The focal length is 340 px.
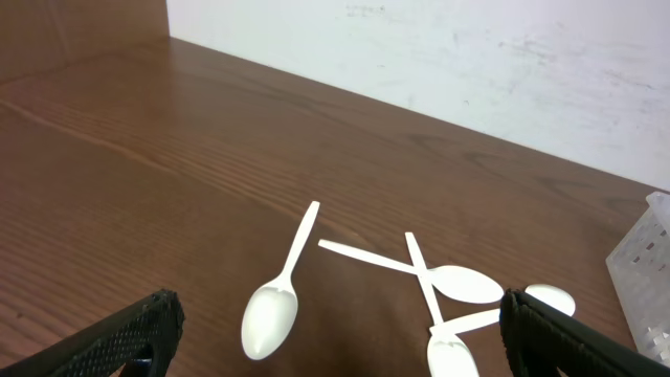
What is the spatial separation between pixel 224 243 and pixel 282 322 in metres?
0.095

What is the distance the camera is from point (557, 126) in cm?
54.4

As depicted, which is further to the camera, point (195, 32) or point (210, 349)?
point (195, 32)

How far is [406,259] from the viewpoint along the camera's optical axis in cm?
32.8

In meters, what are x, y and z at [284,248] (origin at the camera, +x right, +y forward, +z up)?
(-0.049, 0.311, -0.054)

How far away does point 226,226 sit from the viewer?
0.319m

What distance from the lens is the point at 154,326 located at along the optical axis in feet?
0.270

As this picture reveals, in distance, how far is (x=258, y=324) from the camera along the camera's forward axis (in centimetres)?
24.4

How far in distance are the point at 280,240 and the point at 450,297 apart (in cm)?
16.1

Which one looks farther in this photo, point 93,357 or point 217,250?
point 217,250

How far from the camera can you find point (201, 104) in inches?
19.29

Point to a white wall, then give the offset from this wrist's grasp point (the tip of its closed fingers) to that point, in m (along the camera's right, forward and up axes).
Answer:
(471, 63), offset (0.212, 0.438, 0.232)

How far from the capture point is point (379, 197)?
39.6cm

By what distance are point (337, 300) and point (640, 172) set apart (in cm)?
56.7

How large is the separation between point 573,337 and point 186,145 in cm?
41.7

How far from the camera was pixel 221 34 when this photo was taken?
0.639m

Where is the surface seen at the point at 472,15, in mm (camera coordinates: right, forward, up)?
(199, 498, 257)

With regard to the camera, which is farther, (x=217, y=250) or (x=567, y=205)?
(x=567, y=205)
